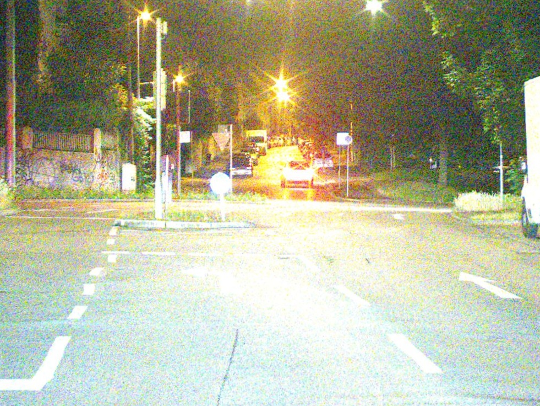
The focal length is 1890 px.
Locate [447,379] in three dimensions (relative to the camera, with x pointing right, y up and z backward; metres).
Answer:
(1.23, -1.21, -13.09)

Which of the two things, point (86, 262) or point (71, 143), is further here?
point (71, 143)

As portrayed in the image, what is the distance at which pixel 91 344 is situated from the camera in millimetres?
15297

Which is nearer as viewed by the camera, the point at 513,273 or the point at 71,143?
the point at 513,273

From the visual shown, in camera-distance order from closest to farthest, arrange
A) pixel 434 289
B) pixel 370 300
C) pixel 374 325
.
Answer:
pixel 374 325
pixel 370 300
pixel 434 289

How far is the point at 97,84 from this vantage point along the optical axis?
75.6m

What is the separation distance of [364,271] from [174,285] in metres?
3.82

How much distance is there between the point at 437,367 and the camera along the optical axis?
14.0 meters

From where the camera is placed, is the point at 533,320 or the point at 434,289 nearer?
the point at 533,320

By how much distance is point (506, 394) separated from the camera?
12398 mm

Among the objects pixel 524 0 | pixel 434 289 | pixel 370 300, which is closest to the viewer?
pixel 370 300

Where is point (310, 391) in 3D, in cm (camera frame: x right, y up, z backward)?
(26, -124, -1249)

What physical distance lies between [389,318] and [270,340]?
2.55 m

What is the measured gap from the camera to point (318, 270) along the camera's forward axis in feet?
83.3

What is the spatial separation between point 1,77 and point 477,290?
52.6 meters

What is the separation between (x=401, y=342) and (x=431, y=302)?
4.40 meters

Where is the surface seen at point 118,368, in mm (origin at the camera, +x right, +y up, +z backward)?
(-1099, -1192, -13720)

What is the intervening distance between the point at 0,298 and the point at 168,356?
563 centimetres

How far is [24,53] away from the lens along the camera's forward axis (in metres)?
68.6

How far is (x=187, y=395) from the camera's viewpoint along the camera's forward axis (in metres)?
12.2

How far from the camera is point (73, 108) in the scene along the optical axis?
71.7 meters

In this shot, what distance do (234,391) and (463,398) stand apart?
150 cm

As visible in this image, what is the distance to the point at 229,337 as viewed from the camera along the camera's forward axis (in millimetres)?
15951
